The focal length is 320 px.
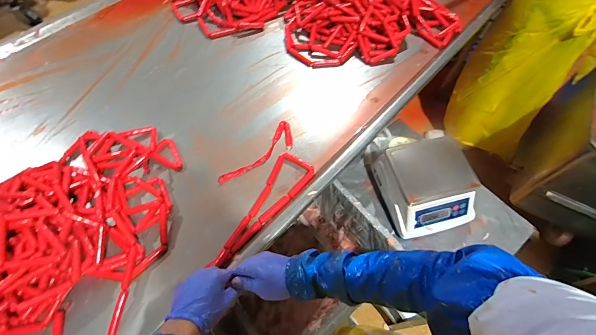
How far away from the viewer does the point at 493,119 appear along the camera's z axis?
5.223 feet

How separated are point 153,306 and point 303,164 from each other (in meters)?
0.484

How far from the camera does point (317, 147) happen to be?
0.907 m

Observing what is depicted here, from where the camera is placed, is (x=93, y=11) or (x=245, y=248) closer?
(x=245, y=248)

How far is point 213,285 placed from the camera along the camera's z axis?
1.712 ft

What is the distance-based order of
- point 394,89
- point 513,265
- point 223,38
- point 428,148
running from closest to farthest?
point 513,265 → point 428,148 → point 394,89 → point 223,38

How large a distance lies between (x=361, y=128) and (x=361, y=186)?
19.7 cm

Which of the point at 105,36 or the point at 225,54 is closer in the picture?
the point at 225,54

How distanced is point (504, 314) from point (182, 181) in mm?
741

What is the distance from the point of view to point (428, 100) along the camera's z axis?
6.526 feet

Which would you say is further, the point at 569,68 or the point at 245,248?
the point at 569,68

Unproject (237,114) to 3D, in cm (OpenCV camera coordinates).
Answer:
(-18.4, -16.3, 96.8)

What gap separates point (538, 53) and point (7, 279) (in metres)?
1.828

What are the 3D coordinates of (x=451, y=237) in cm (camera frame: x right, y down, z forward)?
(44.6, 20.5, 92.0)

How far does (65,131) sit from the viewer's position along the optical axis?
958mm

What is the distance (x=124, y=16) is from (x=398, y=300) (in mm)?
1354

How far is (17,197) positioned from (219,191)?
464mm

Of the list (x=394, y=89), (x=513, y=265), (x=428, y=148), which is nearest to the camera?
(x=513, y=265)

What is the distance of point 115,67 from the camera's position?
1.107m

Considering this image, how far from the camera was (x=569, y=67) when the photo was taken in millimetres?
1281

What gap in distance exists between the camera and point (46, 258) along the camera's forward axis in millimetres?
659

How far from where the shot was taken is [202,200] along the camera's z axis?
0.811 metres

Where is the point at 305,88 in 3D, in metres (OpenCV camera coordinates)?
(0.024, -0.255, 1.023)
